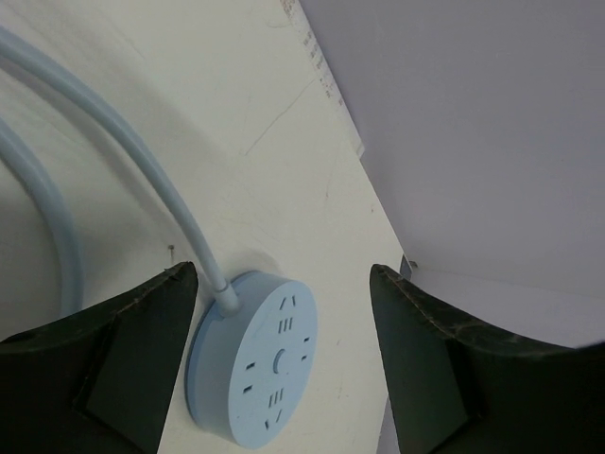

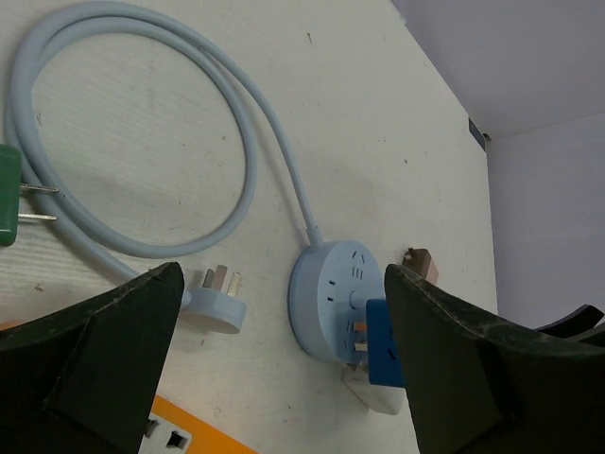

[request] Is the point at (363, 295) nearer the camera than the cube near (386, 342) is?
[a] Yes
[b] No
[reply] [b]
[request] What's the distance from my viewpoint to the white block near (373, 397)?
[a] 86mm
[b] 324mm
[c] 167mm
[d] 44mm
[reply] [b]
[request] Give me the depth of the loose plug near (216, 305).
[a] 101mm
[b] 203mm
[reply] [b]
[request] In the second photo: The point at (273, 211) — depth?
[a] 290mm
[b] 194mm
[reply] [a]
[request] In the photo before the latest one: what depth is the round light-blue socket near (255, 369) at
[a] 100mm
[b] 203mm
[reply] [b]
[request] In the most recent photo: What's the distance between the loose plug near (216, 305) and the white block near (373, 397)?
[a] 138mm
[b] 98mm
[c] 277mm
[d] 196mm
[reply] [d]
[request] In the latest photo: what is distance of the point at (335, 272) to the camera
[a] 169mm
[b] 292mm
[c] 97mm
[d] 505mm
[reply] [b]
